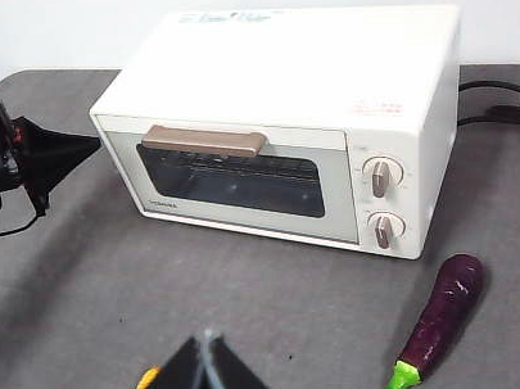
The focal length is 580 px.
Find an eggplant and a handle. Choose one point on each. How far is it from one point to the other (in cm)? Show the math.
Eggplant: pixel (460, 279), depth ≈ 57.5 cm
Handle: pixel (208, 143), depth ≈ 58.3 cm
Offset in the image plane ≈ 28.4 cm
Depth offset = 58.3 - 57.5 = 0.8 cm
Total distance = √(offset in the image plane² + depth offset²) = √(28.4² + 0.8²) = 28.4 cm
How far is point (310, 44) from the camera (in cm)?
62.5
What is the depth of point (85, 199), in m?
0.87
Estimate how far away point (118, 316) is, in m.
0.70
